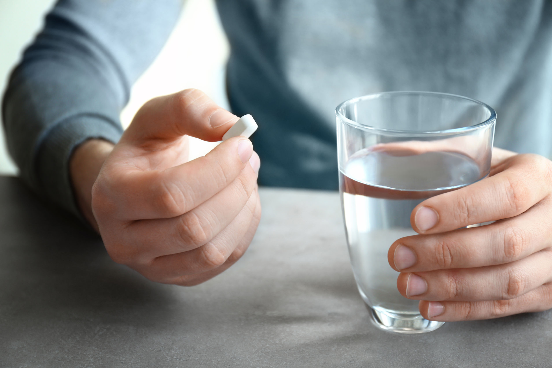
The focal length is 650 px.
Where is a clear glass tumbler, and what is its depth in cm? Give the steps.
Position in the image: (402, 179)
Opposite edges: (375, 321), (426, 93)
Apparent span = √((426 − 375)² + (321 − 93)²) = 234 px
Physical span ≈ 11.9 cm
Distance from the camera = focal length × physical span ÷ apparent span = 650 × 11.9 ÷ 234 = 33.1 cm
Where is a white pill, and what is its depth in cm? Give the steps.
Position in the image: (241, 128)
Opposite edges: (222, 138), (254, 121)
Apparent span = √((254 − 222)² + (138 − 121)²) = 36 px
Physical span ≈ 1.8 cm
Distance from the camera = focal length × physical span ÷ apparent span = 650 × 1.8 ÷ 36 = 32.5 cm
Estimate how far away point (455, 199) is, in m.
0.305
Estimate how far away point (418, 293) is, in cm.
32.2
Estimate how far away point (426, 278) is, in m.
0.321
